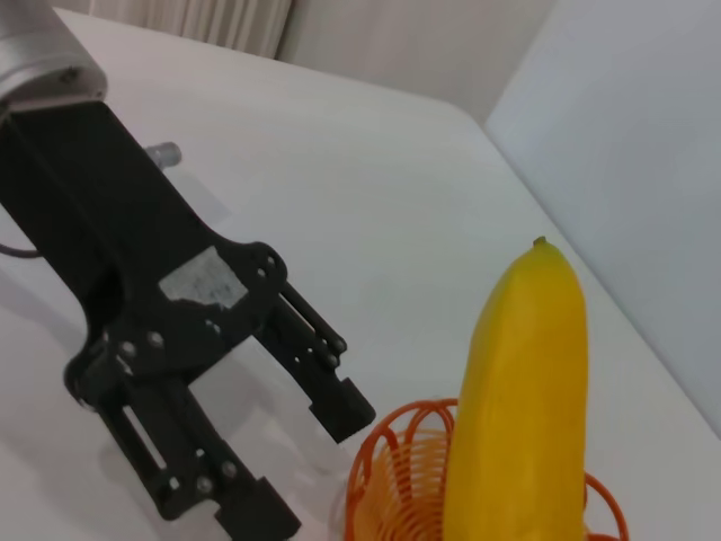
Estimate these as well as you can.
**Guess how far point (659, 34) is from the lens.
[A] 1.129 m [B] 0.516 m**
B

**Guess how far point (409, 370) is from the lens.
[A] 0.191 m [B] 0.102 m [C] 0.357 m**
C

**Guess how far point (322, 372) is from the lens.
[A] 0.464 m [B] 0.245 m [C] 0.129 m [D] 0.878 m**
B

